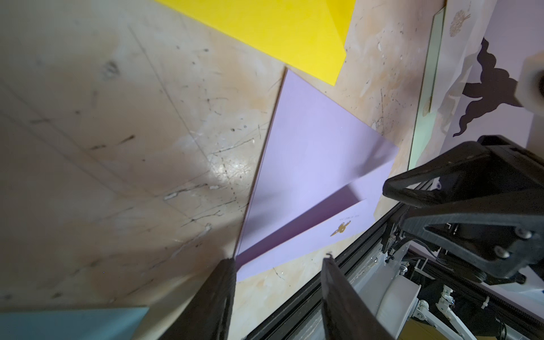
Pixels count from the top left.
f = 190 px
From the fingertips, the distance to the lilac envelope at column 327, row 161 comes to 77 millimetres.
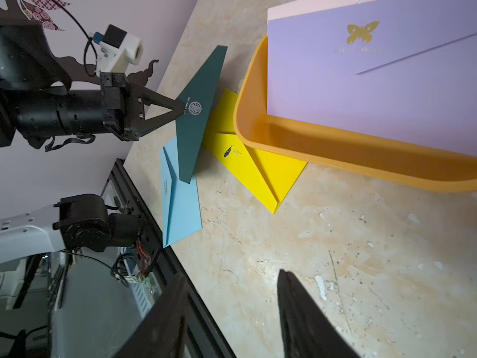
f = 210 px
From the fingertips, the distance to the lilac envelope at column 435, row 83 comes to 215 millimetres.
